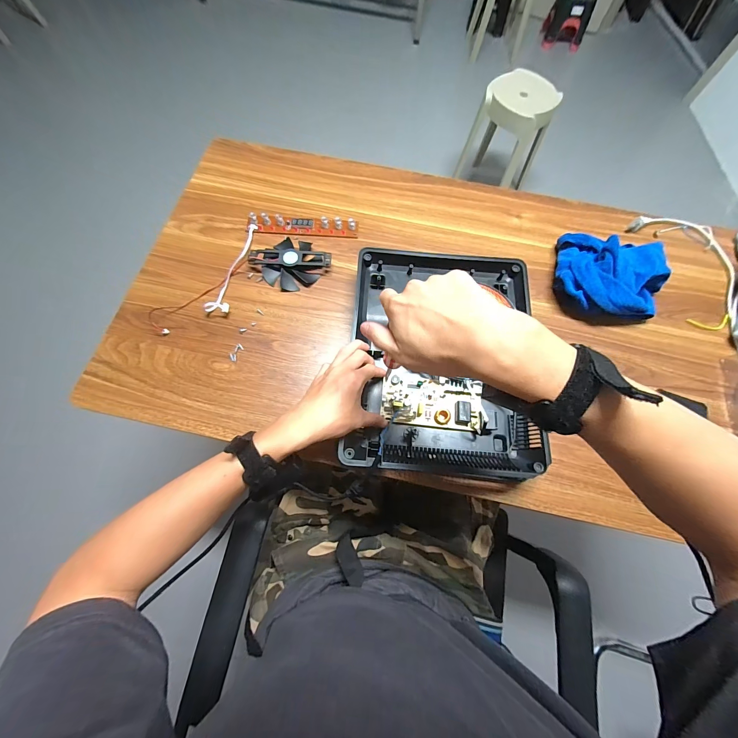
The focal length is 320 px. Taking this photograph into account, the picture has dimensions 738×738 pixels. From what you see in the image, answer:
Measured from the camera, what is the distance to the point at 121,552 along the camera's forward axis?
0.292m

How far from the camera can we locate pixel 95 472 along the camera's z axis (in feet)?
1.706

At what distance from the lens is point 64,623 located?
255mm

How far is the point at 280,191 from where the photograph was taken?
2.092ft

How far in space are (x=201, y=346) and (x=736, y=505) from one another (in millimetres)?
601

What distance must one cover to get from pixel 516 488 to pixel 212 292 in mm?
571

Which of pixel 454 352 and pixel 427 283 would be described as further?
pixel 427 283

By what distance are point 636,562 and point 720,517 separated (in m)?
1.085

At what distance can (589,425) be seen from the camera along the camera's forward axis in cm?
22.1

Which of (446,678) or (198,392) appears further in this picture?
(198,392)

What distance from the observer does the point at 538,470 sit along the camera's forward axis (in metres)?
0.412

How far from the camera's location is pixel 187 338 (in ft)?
1.689

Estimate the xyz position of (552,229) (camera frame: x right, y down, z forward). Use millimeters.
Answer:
(360, -274, 625)

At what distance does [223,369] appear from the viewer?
49.8 centimetres

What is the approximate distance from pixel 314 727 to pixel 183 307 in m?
0.540

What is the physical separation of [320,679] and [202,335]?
0.463 meters

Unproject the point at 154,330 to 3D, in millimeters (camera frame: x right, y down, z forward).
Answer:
(-342, -61, 506)

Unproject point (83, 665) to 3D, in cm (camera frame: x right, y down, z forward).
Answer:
(-21.4, 22.3, 23.9)

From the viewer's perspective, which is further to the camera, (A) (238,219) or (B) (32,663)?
(A) (238,219)

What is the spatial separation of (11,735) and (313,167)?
795mm

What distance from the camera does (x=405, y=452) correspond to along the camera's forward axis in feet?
1.467

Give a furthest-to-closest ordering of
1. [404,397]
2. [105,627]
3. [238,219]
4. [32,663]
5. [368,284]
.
[238,219], [368,284], [404,397], [105,627], [32,663]

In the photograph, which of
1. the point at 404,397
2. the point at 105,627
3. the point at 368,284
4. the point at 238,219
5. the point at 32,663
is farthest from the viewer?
the point at 238,219
